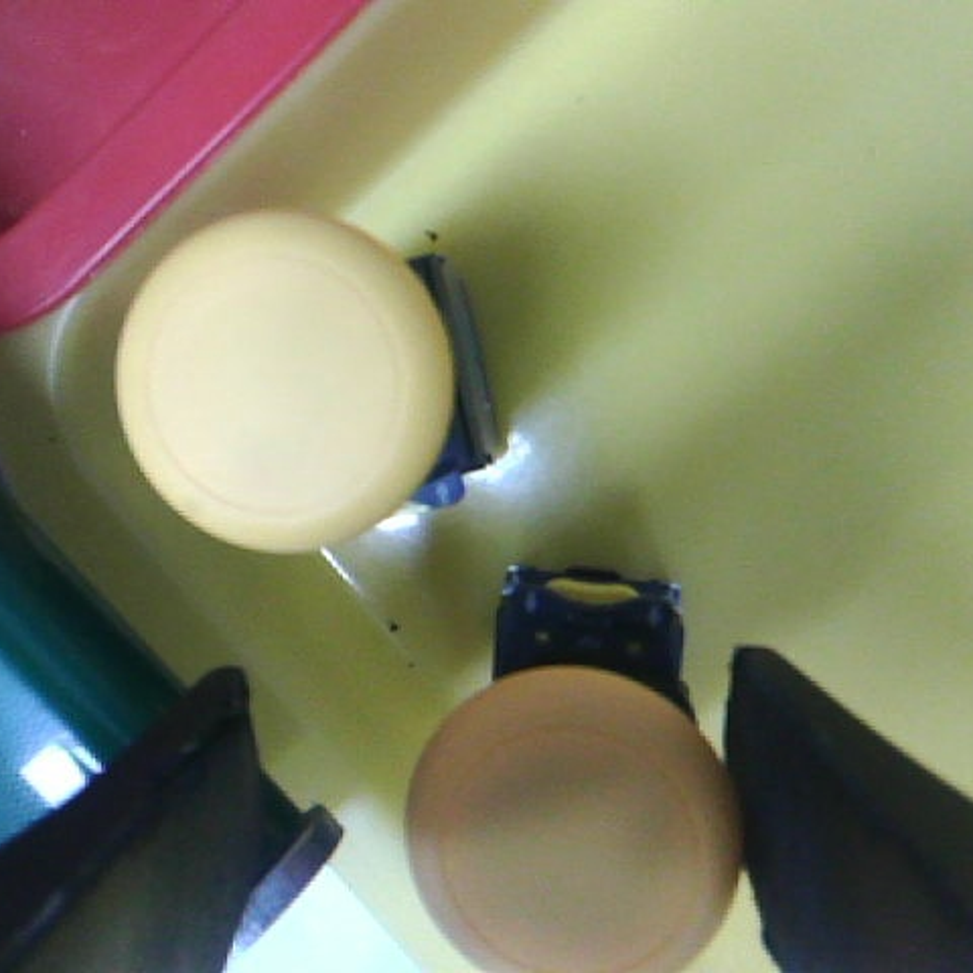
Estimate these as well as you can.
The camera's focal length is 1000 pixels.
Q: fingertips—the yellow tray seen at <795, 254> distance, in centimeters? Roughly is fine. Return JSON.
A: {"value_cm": 11}
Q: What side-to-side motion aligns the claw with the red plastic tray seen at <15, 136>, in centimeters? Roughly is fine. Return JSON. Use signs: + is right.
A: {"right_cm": -9}
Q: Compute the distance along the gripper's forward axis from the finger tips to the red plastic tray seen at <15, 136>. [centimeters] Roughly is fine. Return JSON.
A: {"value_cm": 10}
